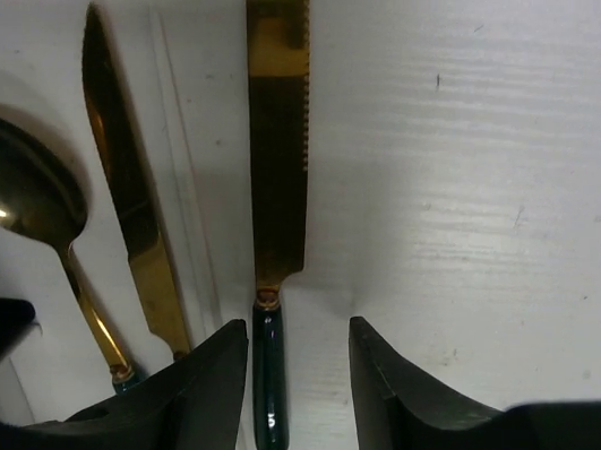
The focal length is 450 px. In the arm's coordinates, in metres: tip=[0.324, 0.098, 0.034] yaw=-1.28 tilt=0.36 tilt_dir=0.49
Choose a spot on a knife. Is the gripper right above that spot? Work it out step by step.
Knife: pixel (277, 18)
Where the gripper would land: (299, 314)
Error right in the picture ≈ -0.002 m
Error up in the picture ≈ 0.090 m
Picture right, in the arm's axes = (cos(yaw), sin(yaw)) = (cos(-1.28), sin(-1.28)) = (0.287, -0.958)
Picture up, in the arm's axes = (-sin(yaw), cos(yaw)) = (0.958, 0.287)
Move = error right × picture right + error up × picture up = -0.002 × (0.287, -0.958) + 0.090 × (0.958, 0.287) = (0.086, 0.028) m
New position = tip + move = (0.324, 0.098) + (0.086, 0.028) = (0.410, 0.126) m
Distance to move = √(0.086² + 0.028²) = 0.090 m
Lined up (within 0.02 m)? 0.090 ≥ 0.02, so no
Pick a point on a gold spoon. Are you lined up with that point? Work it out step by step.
Gold spoon: pixel (6, 175)
Where the gripper would land: (299, 314)
Error right in the picture ≈ -0.078 m
Error up in the picture ≈ 0.055 m
Picture right, in the arm's axes = (cos(yaw), sin(yaw)) = (cos(-1.28), sin(-1.28)) = (0.287, -0.958)
Picture up, in the arm's axes = (-sin(yaw), cos(yaw)) = (0.958, 0.287)
Move = error right × picture right + error up × picture up = -0.078 × (0.287, -0.958) + 0.055 × (0.958, 0.287) = (0.030, 0.091) m
New position = tip + move = (0.324, 0.098) + (0.030, 0.091) = (0.354, 0.189) m
Distance to move = √(0.030² + 0.091²) = 0.096 m
Lined up (within 0.02 m)? 0.096 ≥ 0.02, so no
